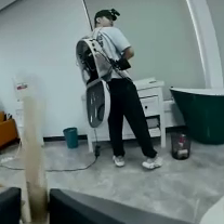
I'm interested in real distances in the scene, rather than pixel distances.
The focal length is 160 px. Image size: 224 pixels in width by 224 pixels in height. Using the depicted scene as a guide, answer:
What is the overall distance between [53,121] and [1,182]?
1453mm

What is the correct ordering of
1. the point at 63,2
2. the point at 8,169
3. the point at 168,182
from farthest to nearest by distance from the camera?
the point at 63,2, the point at 8,169, the point at 168,182

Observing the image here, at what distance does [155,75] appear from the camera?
8.770ft

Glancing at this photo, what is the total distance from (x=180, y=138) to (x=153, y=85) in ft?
2.202

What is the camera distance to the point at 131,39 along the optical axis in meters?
2.581

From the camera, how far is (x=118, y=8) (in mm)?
2487

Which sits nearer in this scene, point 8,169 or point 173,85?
point 8,169

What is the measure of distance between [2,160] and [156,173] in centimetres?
213.5

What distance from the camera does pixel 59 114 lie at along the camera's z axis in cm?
275.1

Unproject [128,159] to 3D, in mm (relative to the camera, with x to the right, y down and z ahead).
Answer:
(209, 557, 2029)

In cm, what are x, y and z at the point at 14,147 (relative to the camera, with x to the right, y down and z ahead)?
(-173.7, 69.9, 262.0)

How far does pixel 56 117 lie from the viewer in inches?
108.89

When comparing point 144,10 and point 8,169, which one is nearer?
point 8,169

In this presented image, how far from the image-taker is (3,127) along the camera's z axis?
2531mm

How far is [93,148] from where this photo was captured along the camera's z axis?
2328 millimetres

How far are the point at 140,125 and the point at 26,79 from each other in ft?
6.568

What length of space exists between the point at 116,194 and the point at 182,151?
2.951 feet

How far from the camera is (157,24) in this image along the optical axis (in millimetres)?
2515

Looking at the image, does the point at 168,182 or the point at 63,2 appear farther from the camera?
the point at 63,2

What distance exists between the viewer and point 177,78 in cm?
266.6

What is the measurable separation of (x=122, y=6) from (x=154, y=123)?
71.32 inches

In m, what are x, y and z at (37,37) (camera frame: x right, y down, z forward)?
(-1.210, -1.346, 2.519)

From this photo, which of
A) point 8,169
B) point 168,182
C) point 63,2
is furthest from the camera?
point 63,2
